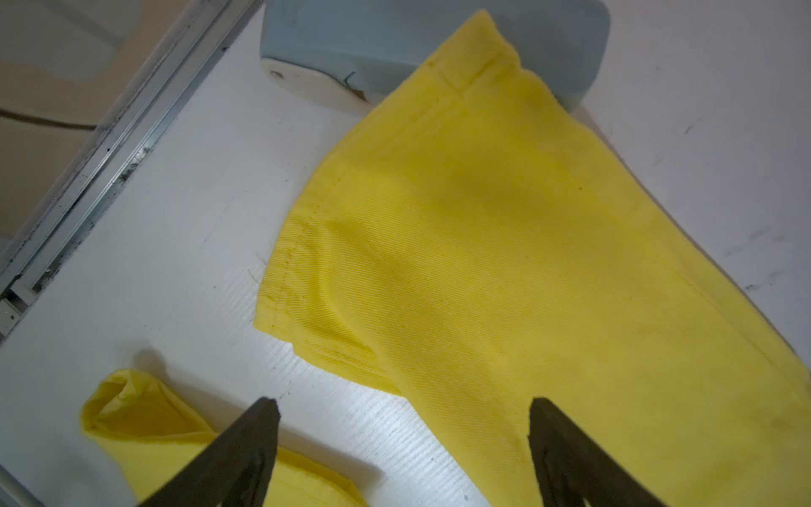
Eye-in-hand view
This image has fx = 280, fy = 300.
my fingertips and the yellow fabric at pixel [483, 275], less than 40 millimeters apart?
no

